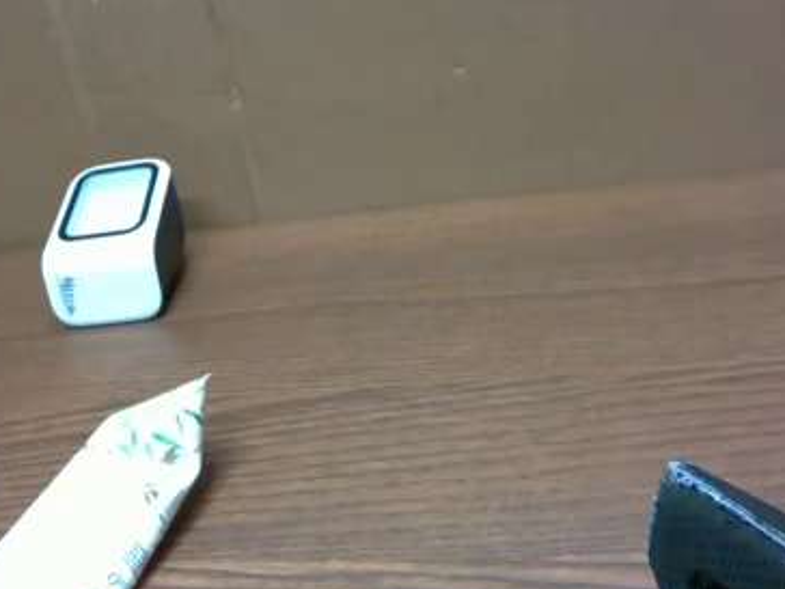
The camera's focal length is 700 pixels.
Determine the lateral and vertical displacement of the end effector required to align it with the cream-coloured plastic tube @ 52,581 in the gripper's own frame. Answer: left: 10.4 centimeters / down: 16.8 centimeters
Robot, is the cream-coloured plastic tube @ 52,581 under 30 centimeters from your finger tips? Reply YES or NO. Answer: YES
